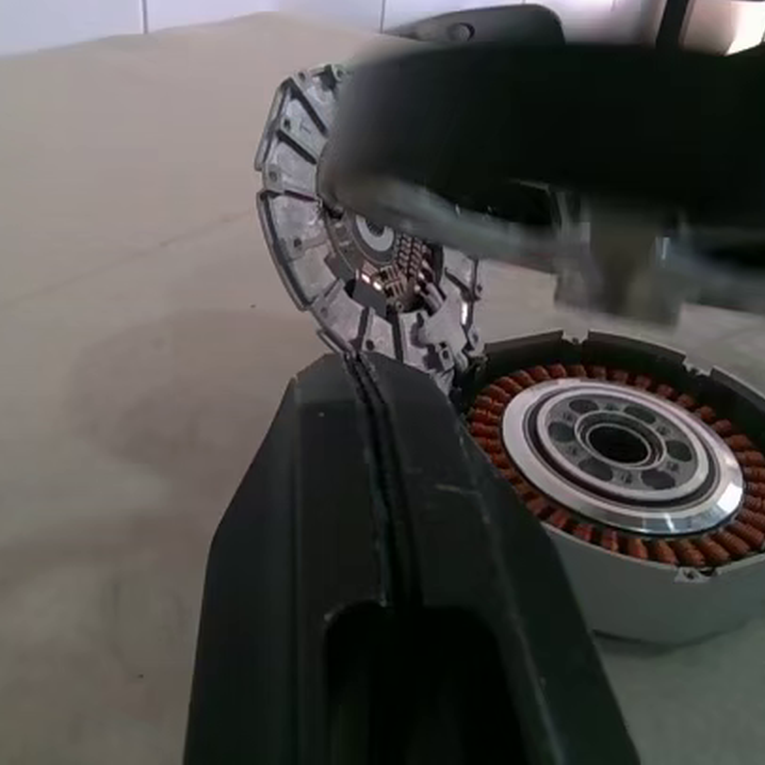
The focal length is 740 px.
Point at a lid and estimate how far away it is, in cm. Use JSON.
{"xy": [385, 292], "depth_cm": 18.9}
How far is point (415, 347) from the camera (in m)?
0.19
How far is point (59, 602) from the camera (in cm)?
17.1
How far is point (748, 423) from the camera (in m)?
0.19
